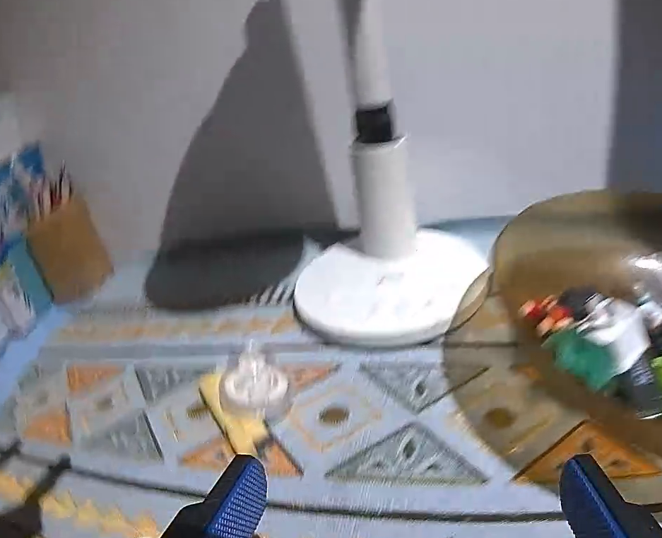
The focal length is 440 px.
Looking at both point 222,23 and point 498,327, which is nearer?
point 498,327

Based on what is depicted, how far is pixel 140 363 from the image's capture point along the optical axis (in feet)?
1.140

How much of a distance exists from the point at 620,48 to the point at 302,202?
0.345m

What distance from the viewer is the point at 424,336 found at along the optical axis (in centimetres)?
28.6

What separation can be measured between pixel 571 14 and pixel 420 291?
278 millimetres

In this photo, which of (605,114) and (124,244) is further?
(124,244)

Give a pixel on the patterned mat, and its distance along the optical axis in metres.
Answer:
[405, 437], 0.227 metres

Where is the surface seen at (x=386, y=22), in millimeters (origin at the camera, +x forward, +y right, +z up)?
(339, 38, 220)

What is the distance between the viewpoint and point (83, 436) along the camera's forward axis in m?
0.282

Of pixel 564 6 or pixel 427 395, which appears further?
pixel 564 6

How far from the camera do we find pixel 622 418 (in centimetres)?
13.3

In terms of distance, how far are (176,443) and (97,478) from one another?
0.066 metres

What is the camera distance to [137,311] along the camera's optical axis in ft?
1.406

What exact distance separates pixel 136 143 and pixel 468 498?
18.98 inches

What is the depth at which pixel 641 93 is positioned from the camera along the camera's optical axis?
298 millimetres

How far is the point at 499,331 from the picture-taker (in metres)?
0.286

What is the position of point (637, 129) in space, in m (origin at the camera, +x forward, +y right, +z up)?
(0.315, 0.270, 0.144)

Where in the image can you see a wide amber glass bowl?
[617, 225]

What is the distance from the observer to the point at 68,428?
29.3cm

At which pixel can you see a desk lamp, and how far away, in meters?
[377,302], 0.318 meters
